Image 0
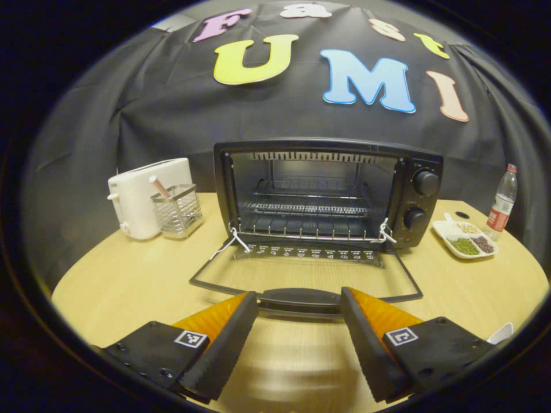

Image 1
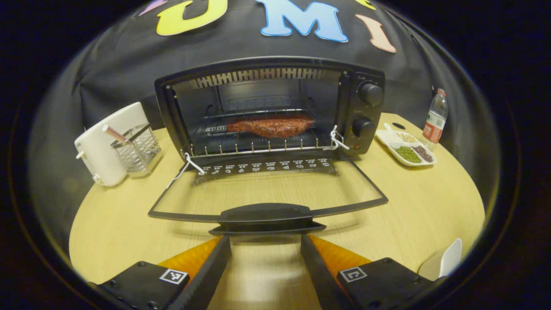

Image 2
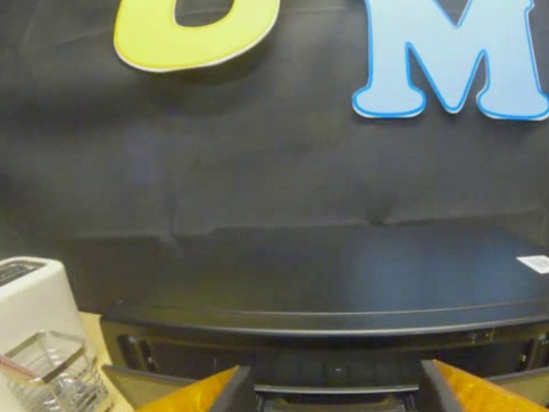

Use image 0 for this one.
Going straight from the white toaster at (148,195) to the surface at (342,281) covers 42.9 cm.
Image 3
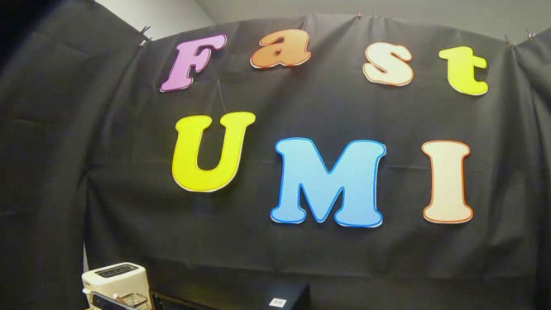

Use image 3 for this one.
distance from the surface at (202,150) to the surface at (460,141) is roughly 86.2 cm
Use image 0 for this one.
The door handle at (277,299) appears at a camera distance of 17.1 cm.
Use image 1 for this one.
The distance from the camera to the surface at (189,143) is 24.3 cm.
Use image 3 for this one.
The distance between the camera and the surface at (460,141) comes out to 70.0 cm.
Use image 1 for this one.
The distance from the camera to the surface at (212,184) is 24.3 cm.
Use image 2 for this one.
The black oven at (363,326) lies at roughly 18.2 cm from the camera.
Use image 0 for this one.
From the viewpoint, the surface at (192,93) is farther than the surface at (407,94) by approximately 11.0 cm.
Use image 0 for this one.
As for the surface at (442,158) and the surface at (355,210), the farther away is the surface at (355,210).
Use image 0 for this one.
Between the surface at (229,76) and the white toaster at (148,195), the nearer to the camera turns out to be the white toaster at (148,195).
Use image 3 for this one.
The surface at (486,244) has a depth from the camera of 56.2 cm.
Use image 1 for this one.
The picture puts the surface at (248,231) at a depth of 13.6 cm.
